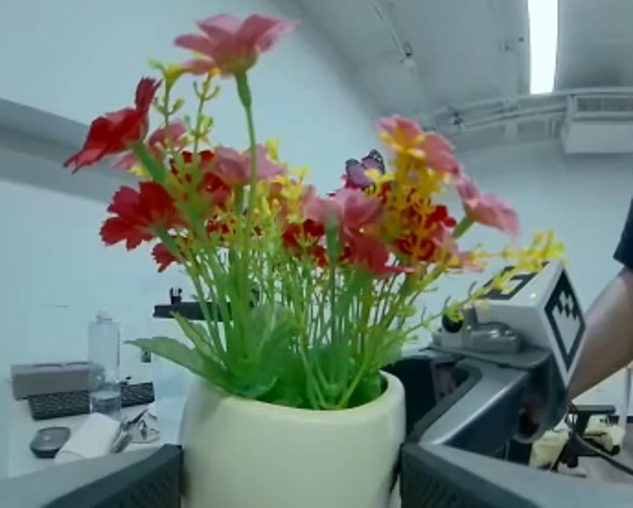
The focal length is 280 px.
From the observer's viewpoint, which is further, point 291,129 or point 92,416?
point 291,129

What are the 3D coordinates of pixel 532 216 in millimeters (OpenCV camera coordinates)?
(2382, -509, 2747)

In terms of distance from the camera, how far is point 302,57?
164.5 cm

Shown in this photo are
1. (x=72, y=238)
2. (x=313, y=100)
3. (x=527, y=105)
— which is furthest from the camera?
(x=527, y=105)

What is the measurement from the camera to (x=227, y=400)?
0.218ft

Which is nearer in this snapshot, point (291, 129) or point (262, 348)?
point (262, 348)

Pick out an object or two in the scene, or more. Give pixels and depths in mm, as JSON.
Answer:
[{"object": "pot", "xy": [289, 479], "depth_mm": 57}]

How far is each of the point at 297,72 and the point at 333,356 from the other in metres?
1.85

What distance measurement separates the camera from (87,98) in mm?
631

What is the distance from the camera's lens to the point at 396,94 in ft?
8.53

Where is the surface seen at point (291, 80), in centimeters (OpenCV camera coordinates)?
(-12.6, -98.5, 150.1)

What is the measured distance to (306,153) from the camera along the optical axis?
1.53m

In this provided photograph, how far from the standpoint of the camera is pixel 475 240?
305.1 centimetres

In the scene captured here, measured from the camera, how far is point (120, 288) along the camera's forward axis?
0.78 m

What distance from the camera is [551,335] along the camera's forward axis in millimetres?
137

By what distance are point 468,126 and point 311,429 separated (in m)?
3.54

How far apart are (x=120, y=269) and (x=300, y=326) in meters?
0.95

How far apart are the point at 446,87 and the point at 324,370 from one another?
333.2 centimetres
